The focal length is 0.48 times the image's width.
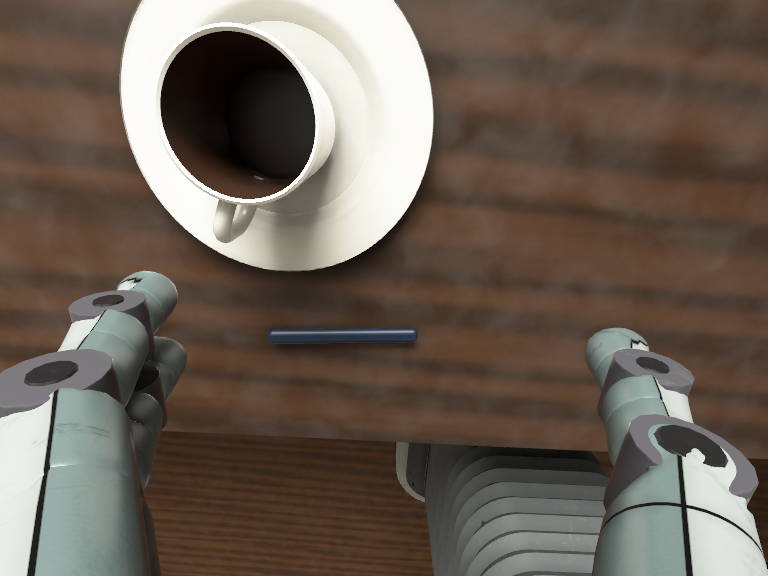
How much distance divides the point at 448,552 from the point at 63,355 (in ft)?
2.835

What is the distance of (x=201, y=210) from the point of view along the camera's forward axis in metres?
0.311

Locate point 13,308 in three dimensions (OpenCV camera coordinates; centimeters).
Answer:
(-34.4, 1.9, 35.7)

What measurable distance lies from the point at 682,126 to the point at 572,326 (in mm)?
182

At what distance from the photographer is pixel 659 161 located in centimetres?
30.8

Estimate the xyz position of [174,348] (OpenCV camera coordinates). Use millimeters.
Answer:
(-68, 20, 125)

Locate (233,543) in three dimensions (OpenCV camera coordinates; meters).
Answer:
(-0.607, 1.031, 1.555)

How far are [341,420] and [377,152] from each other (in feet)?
0.881

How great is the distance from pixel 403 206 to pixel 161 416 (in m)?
0.241

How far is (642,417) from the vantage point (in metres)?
0.081

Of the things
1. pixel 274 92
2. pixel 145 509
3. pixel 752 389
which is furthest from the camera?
pixel 752 389

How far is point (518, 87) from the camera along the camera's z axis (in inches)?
11.37

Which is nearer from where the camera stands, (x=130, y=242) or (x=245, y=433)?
(x=130, y=242)

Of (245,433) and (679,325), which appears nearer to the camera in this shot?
(679,325)

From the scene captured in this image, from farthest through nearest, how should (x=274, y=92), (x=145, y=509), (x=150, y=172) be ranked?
1. (x=150, y=172)
2. (x=274, y=92)
3. (x=145, y=509)

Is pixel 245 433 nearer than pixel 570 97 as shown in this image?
No

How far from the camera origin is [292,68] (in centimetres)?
26.5

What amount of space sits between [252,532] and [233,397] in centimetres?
147.3

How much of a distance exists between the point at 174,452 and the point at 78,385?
5.239ft

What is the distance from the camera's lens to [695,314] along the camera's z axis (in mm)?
357

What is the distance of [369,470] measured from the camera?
1409mm

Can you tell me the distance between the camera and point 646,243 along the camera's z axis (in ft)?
1.091

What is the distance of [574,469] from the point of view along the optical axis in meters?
0.710
